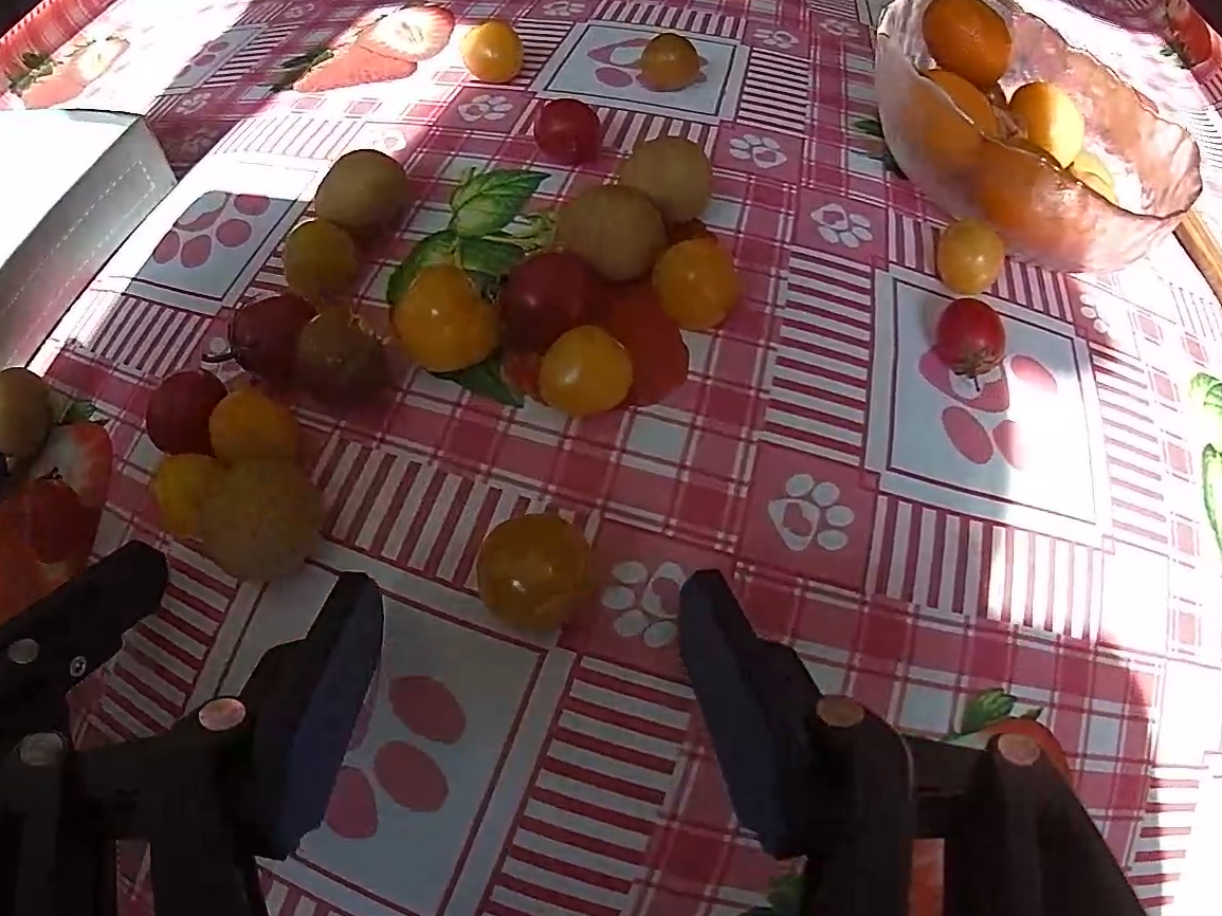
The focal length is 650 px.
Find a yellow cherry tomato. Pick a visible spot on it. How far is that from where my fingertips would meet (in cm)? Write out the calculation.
Where the fingertips would meet: pixel (532, 602), depth ≈ 12.9 cm
Yellow cherry tomato: pixel (533, 571), depth ≈ 11.4 cm
Ahead = object depth - fingertip depth = 11.4 - 12.9 = -1.5 cm
Right of the fingertips ≈ 0.0 cm
Down from the fingertips ≈ -1.0 cm
Straight-line distance = sqrt(ahead^2 + right^2 + down^2) = sqrt((-1.5)^2 + 0.0^2 + (-1.0)^2) = 1.8 cm
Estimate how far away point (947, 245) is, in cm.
14.8
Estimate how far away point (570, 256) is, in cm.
14.9
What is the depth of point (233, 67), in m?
0.268
